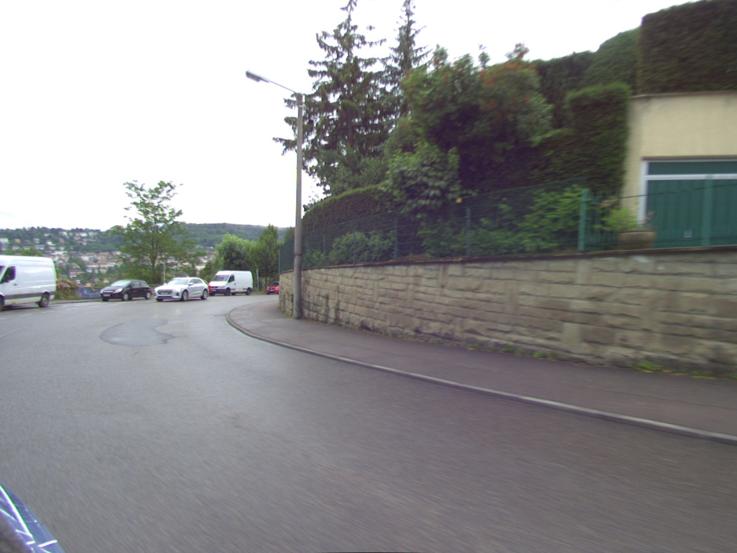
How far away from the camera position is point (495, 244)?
955cm

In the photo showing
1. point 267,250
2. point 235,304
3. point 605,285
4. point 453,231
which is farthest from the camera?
point 267,250

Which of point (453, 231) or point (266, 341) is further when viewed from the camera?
point (266, 341)

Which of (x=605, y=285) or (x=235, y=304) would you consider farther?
(x=235, y=304)

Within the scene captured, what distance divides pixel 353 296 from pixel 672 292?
8156 millimetres

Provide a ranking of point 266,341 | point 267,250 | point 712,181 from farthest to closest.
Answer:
point 267,250 → point 266,341 → point 712,181

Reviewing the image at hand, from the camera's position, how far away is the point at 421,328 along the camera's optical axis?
35.1 ft

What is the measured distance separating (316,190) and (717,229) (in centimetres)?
1823

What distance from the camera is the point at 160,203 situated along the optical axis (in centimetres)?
4459

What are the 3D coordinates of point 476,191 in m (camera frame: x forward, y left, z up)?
(10.49, -2.49, 1.89)

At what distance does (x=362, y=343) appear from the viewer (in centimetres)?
1011

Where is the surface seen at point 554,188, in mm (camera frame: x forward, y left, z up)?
(8788, -3584, 1637)

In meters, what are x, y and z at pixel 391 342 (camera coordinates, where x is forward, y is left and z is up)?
(10.13, -0.51, -1.41)

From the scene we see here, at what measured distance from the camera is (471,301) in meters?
9.51

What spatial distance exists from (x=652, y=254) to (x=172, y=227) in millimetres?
44885

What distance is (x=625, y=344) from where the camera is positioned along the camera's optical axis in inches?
283

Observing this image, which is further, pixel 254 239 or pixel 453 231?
pixel 254 239

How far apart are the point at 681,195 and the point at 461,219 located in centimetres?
428

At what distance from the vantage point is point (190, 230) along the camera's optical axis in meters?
45.5

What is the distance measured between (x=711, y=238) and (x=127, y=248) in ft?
155

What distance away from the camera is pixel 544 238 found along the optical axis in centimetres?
853

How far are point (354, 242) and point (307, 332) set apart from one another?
3.11 m

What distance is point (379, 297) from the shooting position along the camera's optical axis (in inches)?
477
